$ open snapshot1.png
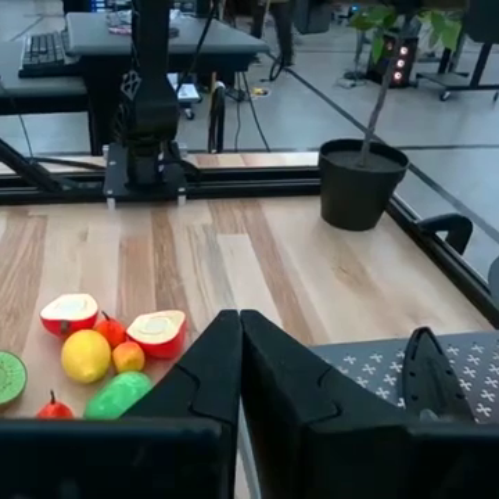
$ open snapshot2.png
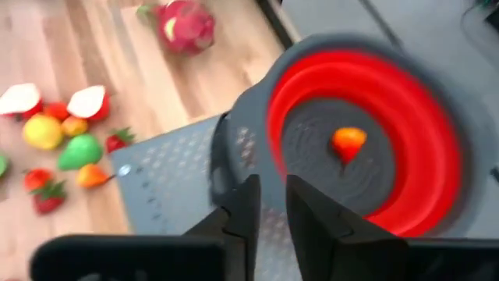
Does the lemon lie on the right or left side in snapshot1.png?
left
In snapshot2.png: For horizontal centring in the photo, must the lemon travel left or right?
right
